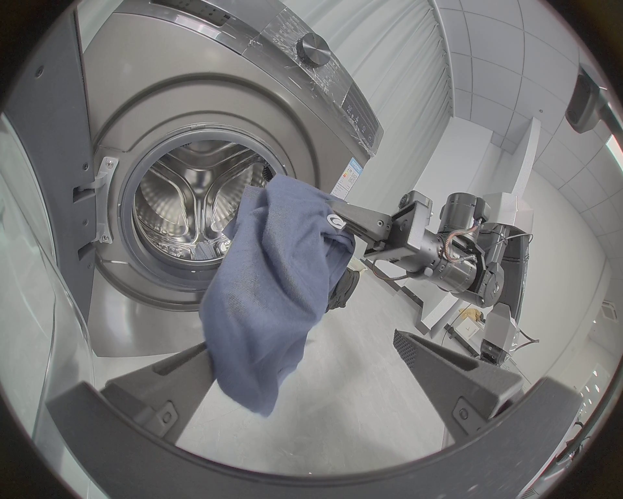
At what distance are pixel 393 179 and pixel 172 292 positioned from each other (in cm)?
202.8

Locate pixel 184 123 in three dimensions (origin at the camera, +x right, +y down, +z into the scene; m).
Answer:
(-0.172, -0.170, 0.160)

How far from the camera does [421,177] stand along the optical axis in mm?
2104

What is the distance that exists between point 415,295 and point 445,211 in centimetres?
266.0

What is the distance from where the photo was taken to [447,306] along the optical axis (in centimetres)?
137.3

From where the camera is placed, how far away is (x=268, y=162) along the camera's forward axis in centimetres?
27.0

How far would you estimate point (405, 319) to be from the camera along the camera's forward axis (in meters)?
1.62

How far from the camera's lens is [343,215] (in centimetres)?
17.7

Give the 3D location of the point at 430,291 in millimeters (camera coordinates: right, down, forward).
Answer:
(1789, 652, 2174)

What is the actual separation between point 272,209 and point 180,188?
0.48 meters

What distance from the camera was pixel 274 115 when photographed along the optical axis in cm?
22.8

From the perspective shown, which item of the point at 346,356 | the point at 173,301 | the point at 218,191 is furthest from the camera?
the point at 346,356

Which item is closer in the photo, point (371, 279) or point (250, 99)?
point (250, 99)

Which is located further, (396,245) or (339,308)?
(339,308)

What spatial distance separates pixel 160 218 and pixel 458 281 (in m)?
0.72

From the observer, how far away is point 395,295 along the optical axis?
215.9 cm

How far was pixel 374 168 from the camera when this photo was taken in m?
1.36

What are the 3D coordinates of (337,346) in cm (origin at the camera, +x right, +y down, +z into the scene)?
(14.1, 52.8, 82.6)

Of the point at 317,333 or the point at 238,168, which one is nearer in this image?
the point at 238,168

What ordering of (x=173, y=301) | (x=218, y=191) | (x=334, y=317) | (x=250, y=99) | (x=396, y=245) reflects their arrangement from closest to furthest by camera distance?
(x=396, y=245) < (x=250, y=99) < (x=173, y=301) < (x=218, y=191) < (x=334, y=317)

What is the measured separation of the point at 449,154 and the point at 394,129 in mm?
1542

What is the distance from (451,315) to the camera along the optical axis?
139.0 centimetres

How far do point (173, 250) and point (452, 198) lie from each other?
742mm
